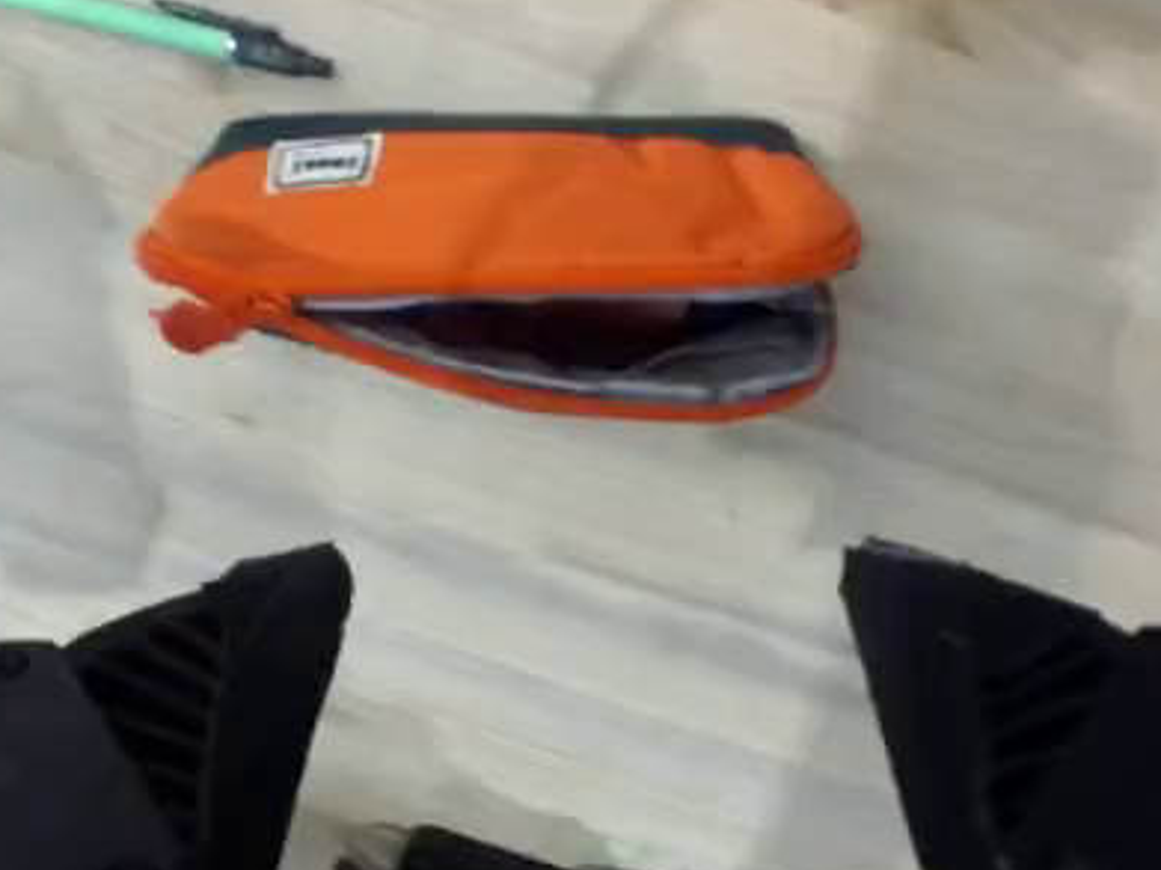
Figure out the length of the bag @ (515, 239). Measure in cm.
22.2 centimetres
